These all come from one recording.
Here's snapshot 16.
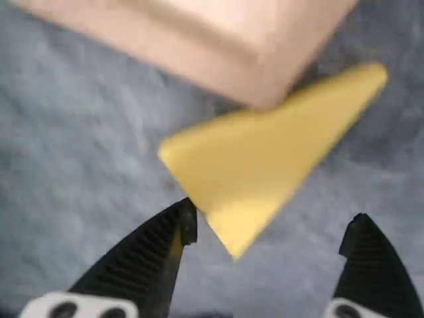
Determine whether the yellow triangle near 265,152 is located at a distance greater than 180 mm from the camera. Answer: No.
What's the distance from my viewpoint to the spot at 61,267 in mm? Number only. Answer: 158
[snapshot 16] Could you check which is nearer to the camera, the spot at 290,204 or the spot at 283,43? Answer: spot at 283,43
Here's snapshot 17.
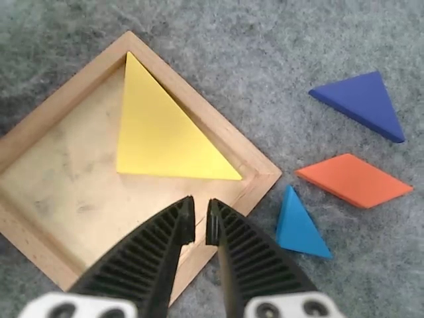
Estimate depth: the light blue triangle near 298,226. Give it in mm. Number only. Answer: 168
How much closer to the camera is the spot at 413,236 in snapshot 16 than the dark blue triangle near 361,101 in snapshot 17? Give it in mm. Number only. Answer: 45
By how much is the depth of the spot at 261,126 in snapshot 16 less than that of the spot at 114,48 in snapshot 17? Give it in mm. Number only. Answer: 82
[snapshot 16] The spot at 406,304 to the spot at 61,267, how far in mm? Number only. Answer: 156
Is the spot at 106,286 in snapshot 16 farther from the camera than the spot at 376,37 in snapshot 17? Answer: No.
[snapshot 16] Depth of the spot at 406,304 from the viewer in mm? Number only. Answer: 74
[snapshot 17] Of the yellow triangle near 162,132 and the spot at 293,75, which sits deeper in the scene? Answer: spot at 293,75
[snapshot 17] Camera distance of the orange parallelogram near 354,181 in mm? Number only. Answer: 177
